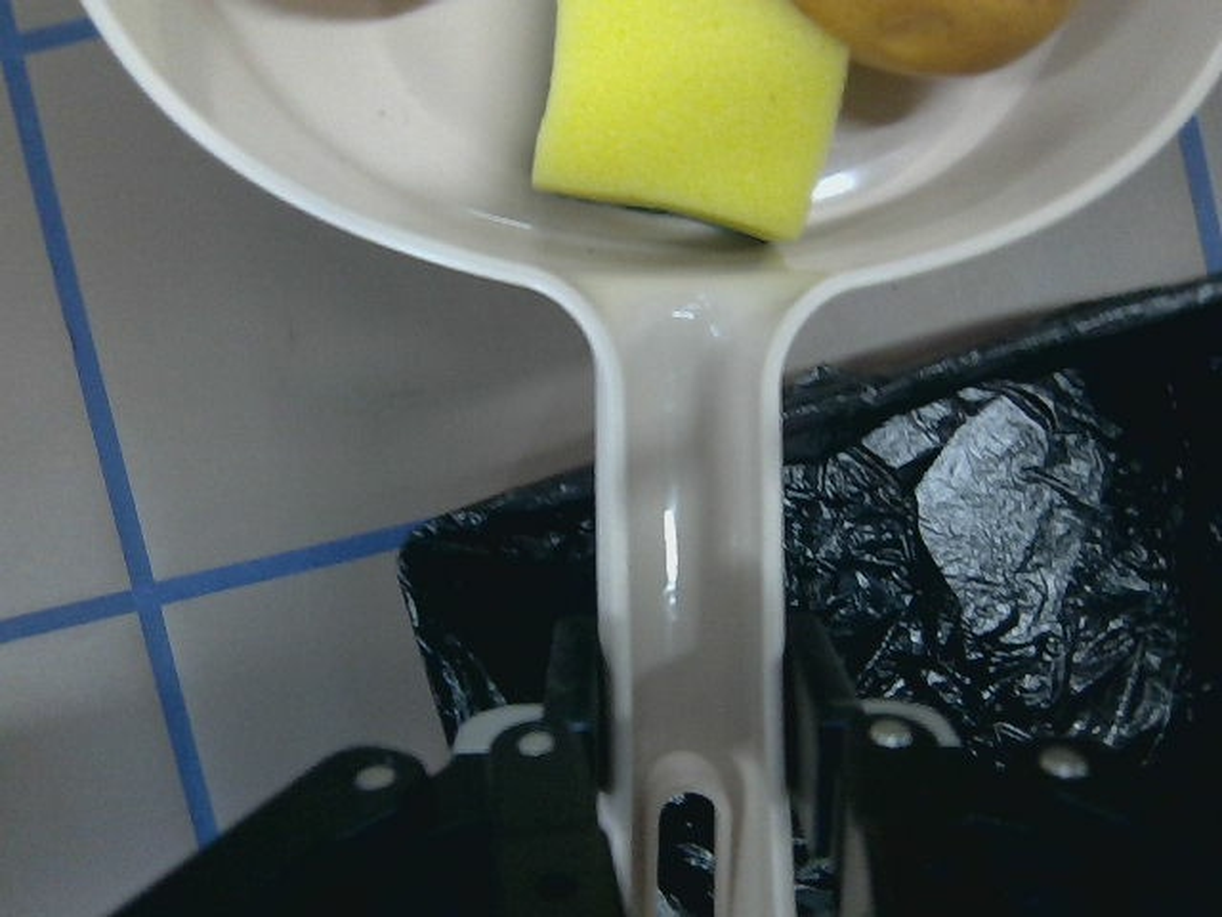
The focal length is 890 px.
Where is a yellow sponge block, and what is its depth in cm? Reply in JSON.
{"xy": [690, 106], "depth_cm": 18.1}
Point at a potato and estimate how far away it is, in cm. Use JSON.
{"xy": [902, 37], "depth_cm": 18.4}
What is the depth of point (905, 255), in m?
0.166
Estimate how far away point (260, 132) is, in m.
0.164
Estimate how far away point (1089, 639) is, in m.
0.365
